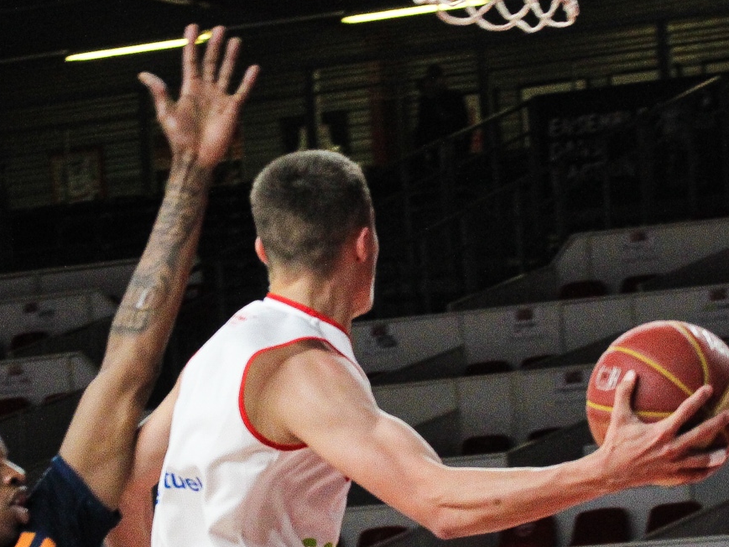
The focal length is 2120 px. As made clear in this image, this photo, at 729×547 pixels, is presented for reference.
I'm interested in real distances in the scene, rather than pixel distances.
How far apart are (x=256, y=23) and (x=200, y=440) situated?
18629 millimetres

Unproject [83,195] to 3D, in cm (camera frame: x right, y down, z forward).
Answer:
(-334, -92, 2514)

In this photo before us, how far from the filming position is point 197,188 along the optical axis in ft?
12.7

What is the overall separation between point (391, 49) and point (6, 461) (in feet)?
72.4

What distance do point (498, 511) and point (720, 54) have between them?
2117cm

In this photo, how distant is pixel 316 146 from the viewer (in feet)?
74.6

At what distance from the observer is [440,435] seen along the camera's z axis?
15.1m

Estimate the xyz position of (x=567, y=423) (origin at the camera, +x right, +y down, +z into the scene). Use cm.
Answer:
(142, 105, 1477)

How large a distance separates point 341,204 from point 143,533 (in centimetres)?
80

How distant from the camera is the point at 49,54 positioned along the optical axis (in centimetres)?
2556

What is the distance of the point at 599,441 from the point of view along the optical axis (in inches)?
129

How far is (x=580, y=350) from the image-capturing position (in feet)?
52.9

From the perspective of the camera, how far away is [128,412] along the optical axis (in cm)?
367

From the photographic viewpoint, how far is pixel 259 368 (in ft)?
12.3

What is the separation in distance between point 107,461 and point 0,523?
0.79 ft

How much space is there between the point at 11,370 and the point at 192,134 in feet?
44.4

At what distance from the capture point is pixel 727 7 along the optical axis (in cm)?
2182

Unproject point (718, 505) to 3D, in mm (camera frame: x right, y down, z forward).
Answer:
(2100, 1377, 12564)
